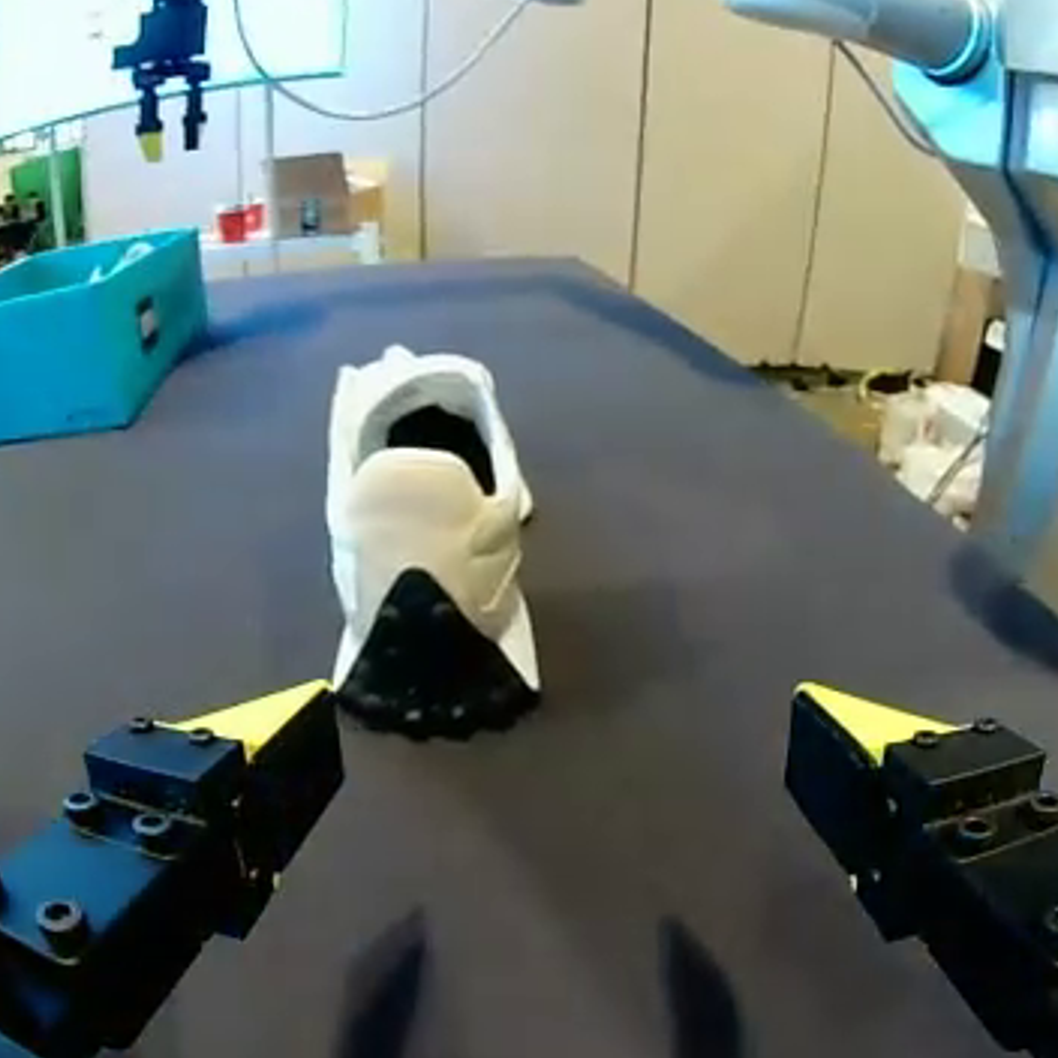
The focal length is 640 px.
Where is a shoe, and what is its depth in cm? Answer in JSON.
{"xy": [422, 533], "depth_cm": 22.1}
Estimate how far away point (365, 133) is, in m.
2.038
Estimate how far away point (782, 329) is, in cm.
261.4
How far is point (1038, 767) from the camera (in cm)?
6.3
